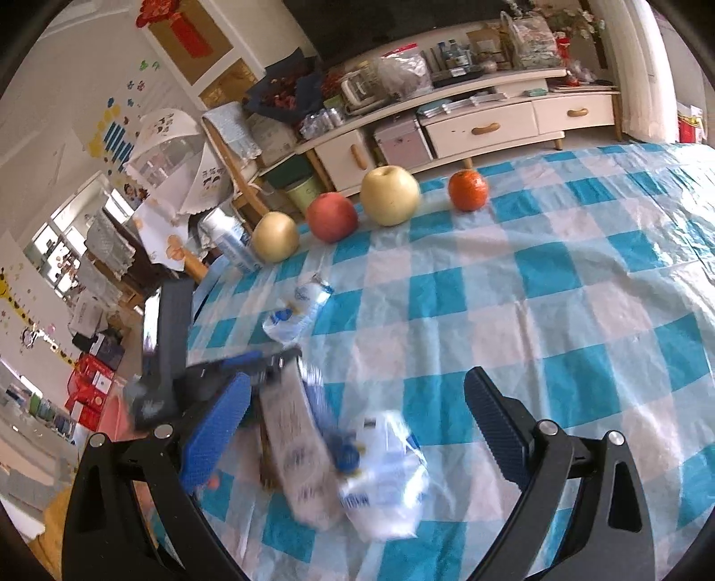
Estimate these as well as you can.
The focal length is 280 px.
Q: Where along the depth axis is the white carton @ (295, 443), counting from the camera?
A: Roughly 18.5 centimeters.
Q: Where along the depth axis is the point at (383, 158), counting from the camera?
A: Roughly 126.7 centimeters.
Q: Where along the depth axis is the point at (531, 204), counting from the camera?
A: Roughly 26.6 centimeters.
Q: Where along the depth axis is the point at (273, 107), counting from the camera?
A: Roughly 109.1 centimeters.
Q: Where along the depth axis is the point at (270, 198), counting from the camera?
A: Roughly 148.9 centimeters.
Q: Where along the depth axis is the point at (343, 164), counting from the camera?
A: Roughly 128.0 centimeters.
